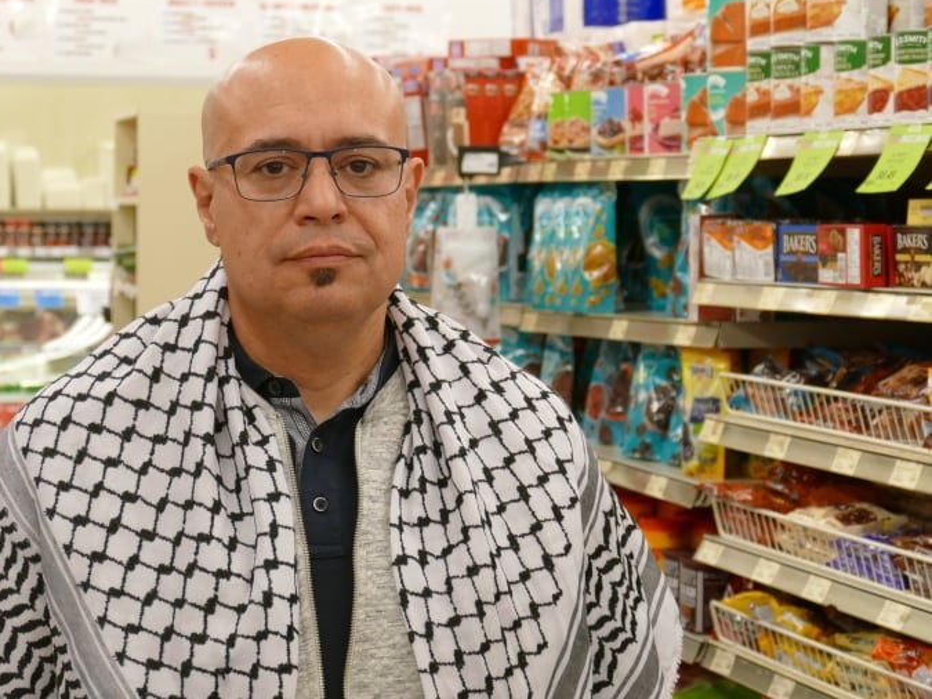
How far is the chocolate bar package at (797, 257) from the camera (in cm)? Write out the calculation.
Opposite edges: (797, 223), (797, 283)
Real size ~ 12.7 cm
Size in pixels = 283 - 223 = 60 px
Focal length ~ 1480 px
Distance from the camera = focal length * real size / size in pixels = 1480 * 12.7 / 60 = 313.3 cm
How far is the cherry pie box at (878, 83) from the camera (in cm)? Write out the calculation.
Opposite edges: (880, 35), (879, 122)
Real size ~ 16.7 cm
Size in pixels = sqrt((880 - 879)**2 + (122 - 35)**2) = 87 px
Distance from the camera = focal length * real size / size in pixels = 1480 * 16.7 / 87 = 284.1 cm
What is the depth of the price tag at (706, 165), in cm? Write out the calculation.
Opposite edges: (716, 137), (693, 201)
Real size ~ 15.4 cm
Size in pixels = sqrt((716 - 693)**2 + (201 - 137)**2) = 68 px
Distance from the camera = focal length * real size / size in pixels = 1480 * 15.4 / 68 = 335.2 cm
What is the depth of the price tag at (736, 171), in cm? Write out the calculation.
Opposite edges: (766, 136), (706, 199)
Real size ~ 19.0 cm
Size in pixels = sqrt((766 - 706)**2 + (199 - 136)**2) = 87 px
Distance from the camera = focal length * real size / size in pixels = 1480 * 19.0 / 87 = 323.2 cm
